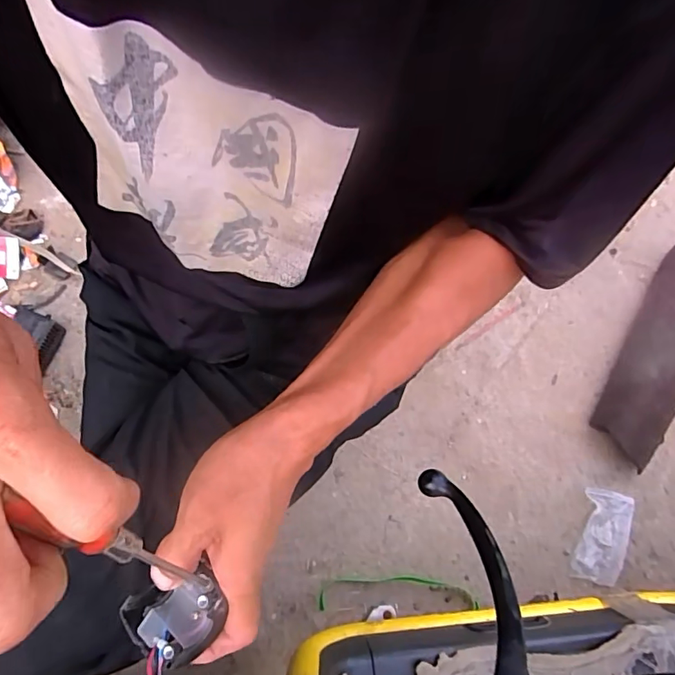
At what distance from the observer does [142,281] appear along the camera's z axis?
0.445m

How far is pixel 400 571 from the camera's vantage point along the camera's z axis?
0.930 m

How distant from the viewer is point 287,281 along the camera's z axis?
1.202 ft

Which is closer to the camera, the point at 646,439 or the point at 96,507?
the point at 96,507

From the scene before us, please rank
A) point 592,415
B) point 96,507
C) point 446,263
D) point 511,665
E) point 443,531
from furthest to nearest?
1. point 592,415
2. point 443,531
3. point 446,263
4. point 511,665
5. point 96,507

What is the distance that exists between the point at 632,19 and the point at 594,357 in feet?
3.457

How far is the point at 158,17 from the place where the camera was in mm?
204

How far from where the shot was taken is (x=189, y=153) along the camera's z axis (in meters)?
0.276

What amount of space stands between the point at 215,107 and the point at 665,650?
31.79 inches

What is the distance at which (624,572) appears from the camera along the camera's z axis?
99.5 centimetres

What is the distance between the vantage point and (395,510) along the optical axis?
0.973m

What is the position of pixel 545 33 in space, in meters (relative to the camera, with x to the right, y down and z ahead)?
(0.078, -0.113, 0.213)

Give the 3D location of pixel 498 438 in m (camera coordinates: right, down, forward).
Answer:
(0.346, 0.230, 1.065)

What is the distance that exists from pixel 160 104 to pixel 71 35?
0.143 ft

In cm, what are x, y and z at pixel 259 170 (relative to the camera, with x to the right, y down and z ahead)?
(-4.4, -8.7, 27.7)

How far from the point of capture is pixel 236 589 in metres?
0.252

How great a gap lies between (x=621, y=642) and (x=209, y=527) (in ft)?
2.118

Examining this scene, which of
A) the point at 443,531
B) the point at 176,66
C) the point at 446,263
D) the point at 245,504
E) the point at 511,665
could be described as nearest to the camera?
the point at 511,665

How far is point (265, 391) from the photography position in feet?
1.400

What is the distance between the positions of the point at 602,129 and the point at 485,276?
0.107 meters

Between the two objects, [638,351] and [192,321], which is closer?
[192,321]

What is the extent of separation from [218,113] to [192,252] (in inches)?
4.54

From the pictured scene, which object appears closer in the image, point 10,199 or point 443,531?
point 443,531
